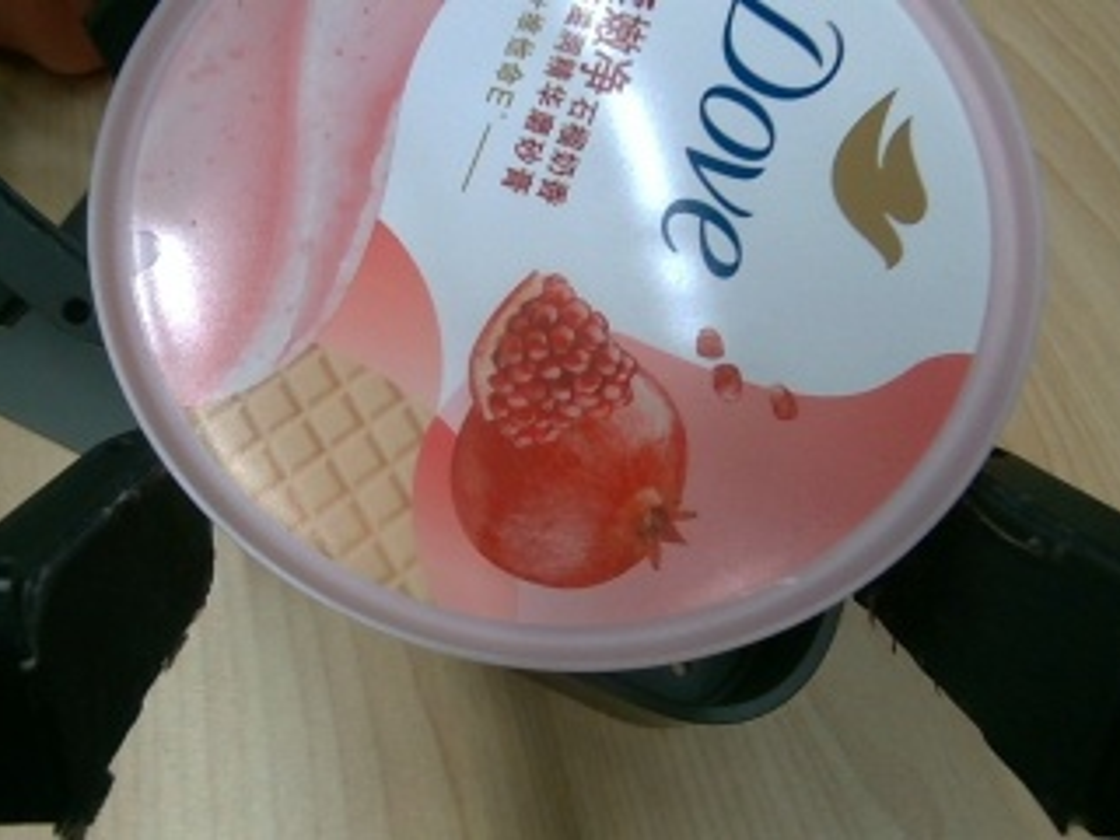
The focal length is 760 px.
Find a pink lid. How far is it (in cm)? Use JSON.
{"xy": [568, 271], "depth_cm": 6.8}
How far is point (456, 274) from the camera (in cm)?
7.1
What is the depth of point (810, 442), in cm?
6.5
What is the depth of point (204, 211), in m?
0.08
